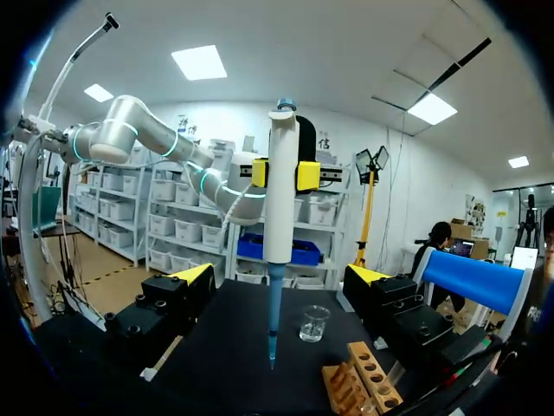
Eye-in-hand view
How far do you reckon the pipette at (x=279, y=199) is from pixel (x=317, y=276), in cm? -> about 230.2 cm
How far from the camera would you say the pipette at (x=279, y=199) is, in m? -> about 0.139 m
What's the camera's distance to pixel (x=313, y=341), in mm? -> about 348 mm
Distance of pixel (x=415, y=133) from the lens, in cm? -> about 235.9 cm
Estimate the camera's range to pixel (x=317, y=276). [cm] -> about 218.5 cm
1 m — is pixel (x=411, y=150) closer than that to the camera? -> no
